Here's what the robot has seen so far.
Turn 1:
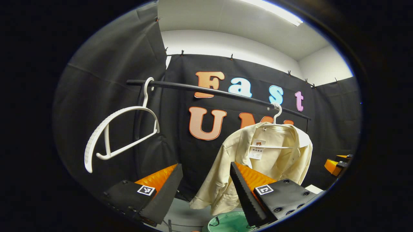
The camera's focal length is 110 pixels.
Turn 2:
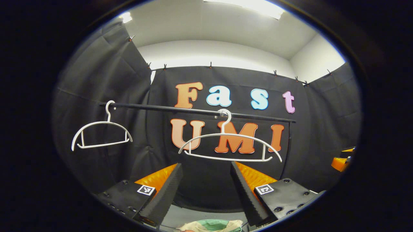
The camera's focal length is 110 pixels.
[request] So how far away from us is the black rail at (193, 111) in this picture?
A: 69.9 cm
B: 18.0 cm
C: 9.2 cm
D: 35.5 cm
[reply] D: 35.5 cm
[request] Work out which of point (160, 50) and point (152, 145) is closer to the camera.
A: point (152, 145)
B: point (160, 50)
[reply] A: point (152, 145)
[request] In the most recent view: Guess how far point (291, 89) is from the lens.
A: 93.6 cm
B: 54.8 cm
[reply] A: 93.6 cm
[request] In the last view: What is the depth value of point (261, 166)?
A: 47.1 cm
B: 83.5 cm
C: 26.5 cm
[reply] B: 83.5 cm
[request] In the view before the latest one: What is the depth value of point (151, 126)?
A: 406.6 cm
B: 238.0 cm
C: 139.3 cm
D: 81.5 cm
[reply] D: 81.5 cm
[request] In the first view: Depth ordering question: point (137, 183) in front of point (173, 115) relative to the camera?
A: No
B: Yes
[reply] B: Yes
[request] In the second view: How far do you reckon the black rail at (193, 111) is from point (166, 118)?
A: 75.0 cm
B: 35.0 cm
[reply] A: 75.0 cm
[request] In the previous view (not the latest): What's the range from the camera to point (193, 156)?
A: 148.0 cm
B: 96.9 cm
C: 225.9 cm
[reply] B: 96.9 cm
